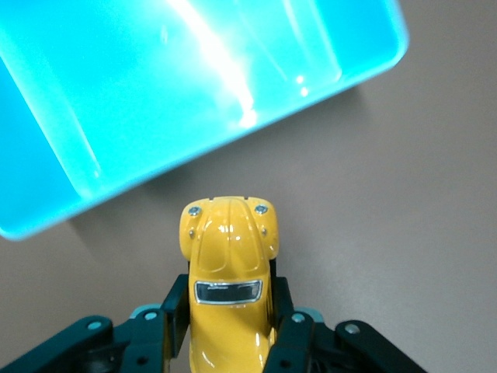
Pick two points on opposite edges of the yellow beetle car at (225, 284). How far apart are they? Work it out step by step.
Actual span ≈ 3.7 cm
Edges: (189, 284), (270, 284)
Span in pixels = 270 - 189 = 81 px
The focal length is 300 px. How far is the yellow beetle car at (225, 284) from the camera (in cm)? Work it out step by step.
Depth = focal length * actual span / span in pixels = 300 * 3.7 / 81 = 13.7 cm
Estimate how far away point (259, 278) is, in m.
0.135
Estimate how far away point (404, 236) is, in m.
0.335
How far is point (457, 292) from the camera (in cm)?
34.8
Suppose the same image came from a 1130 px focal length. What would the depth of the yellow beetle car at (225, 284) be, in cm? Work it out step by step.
Depth = focal length * actual span / span in pixels = 1130 * 3.7 / 81 = 51.6 cm
